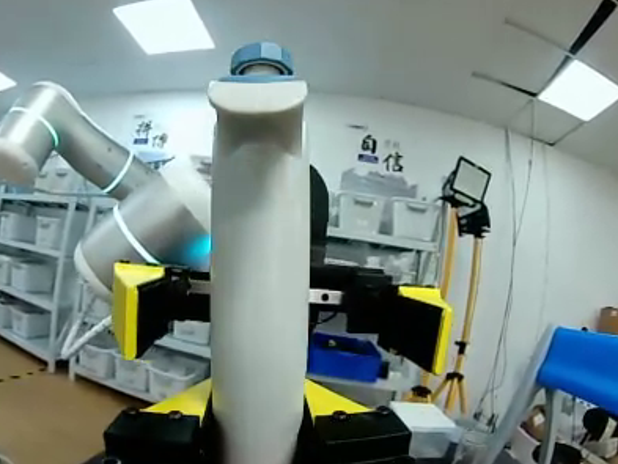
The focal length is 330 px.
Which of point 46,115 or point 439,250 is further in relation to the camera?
point 439,250

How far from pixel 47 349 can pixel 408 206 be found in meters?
2.869

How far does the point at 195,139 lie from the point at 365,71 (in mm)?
1498

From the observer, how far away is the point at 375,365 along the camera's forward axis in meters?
1.715

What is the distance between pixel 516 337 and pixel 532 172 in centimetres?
142.8

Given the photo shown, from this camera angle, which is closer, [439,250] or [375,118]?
[439,250]

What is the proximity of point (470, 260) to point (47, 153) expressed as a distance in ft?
8.481

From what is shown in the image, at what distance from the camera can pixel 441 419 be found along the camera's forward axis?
20.11 inches

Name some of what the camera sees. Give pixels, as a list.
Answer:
- pipette (257,302)

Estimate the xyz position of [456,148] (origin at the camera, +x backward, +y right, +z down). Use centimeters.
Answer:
(-253.1, 124.7, -70.7)

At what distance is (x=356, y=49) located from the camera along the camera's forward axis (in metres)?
2.060

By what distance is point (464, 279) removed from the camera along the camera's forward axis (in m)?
2.321

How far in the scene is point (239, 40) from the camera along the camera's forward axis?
206.6 cm

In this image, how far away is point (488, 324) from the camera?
2.277 m

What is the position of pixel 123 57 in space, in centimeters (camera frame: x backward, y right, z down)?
(-220.9, -148.5, -153.3)

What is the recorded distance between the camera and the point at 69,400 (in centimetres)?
151.4

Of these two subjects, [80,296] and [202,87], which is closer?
[80,296]

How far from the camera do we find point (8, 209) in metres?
2.396
